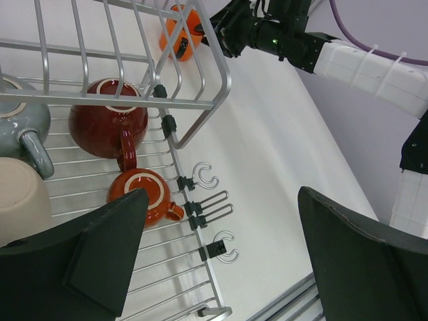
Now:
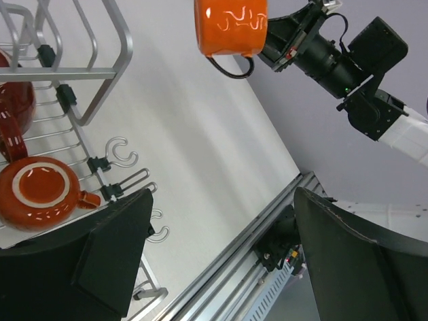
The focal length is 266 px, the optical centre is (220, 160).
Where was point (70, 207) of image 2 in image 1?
[160, 215]
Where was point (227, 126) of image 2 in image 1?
[304, 164]
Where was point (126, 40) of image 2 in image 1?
[227, 79]
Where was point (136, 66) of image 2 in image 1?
[225, 104]
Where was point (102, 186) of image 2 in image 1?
[187, 202]
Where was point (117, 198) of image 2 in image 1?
[197, 215]
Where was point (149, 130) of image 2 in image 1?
[230, 160]
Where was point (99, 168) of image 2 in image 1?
[186, 186]
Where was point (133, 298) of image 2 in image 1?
[197, 315]
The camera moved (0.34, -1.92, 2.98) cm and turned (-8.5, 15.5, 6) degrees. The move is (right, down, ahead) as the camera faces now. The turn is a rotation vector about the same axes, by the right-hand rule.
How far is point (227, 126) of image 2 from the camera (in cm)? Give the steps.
Match in image 1: (304, 164)
Lens distortion: small
With the camera's turn undone = (304, 164) rotated by (8.5, -15.5, -6) degrees = (228, 120)
Parallax in y = 120 - 126 = -6 px, too small to triangulate
Estimated depth ≈ 67.8 cm
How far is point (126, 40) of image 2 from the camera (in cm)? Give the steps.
Match in image 1: (227, 79)
Lens distortion: small
With the camera's turn undone = (227, 79) rotated by (8.5, -15.5, -6) degrees = (140, 33)
Parallax in x = 140 - 126 = 14 px
Pixels from centre = 140 - 220 = -80 px
Depth = (focal length · move right - pixels from centre · move ahead) / parallax = (266 · 0.34 - (-80) · 2.98) / 14 = (90.44 - (-238.4)) / 14 = 328.84 / 14 = 23.5 cm
